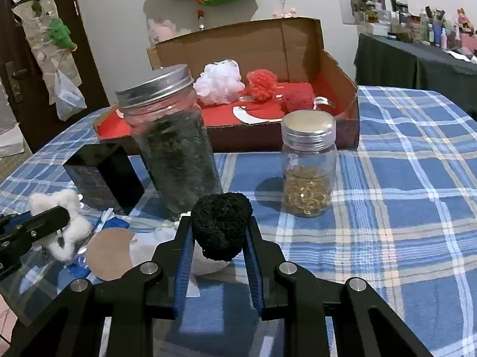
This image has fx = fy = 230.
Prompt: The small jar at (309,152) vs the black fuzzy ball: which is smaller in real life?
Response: the black fuzzy ball

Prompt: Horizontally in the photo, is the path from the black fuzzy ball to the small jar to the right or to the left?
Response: right

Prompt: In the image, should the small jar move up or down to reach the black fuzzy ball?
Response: down

